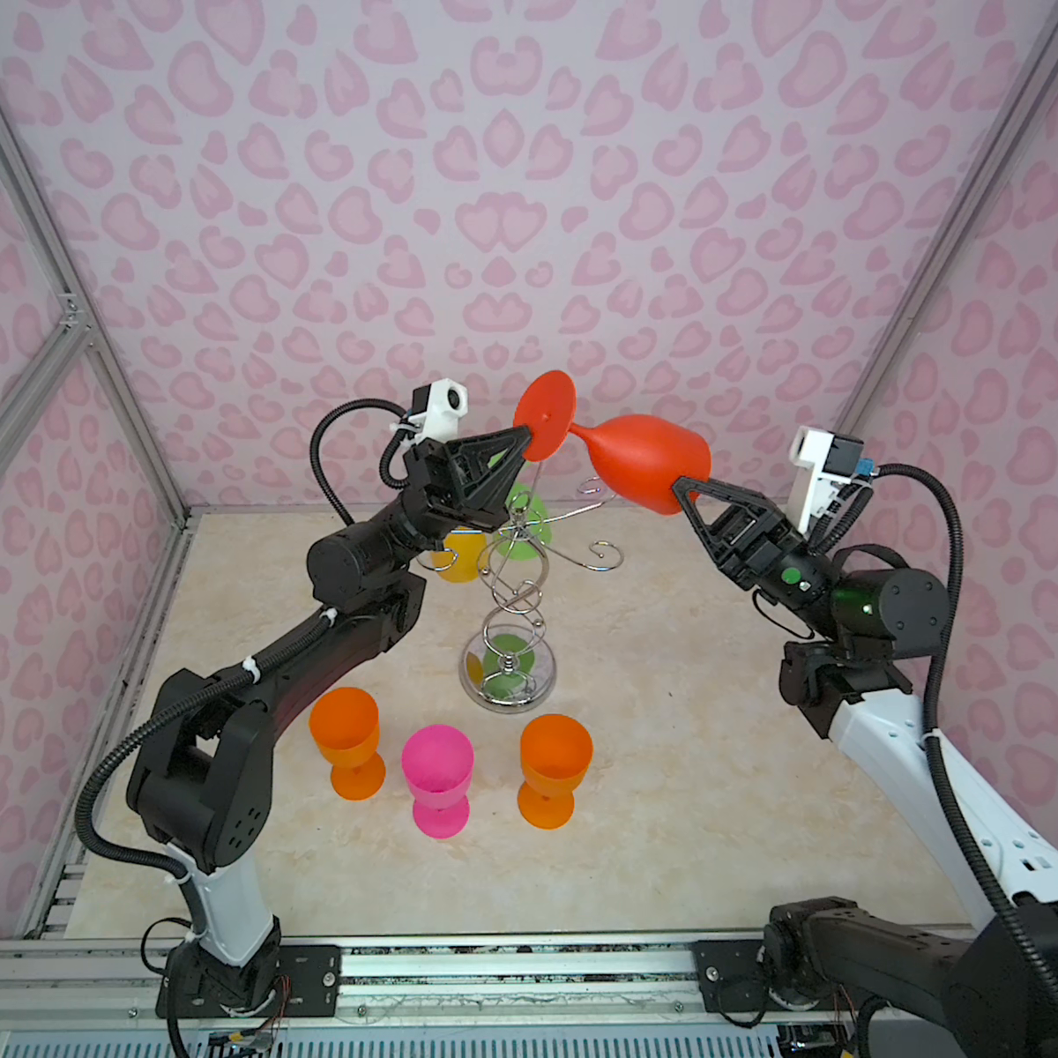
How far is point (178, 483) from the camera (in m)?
1.214
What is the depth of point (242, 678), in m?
0.515
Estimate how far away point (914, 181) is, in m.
0.843
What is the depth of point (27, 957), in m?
0.785
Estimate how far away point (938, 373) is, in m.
0.943
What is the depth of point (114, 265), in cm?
91.2
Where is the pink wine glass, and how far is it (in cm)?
(440, 782), 73.0 cm
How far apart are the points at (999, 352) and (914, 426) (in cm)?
16.4
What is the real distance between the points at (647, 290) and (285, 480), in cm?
68.9
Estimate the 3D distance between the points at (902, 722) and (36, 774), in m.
0.996
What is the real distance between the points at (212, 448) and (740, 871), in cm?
103.5
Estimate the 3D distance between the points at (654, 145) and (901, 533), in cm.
68.2
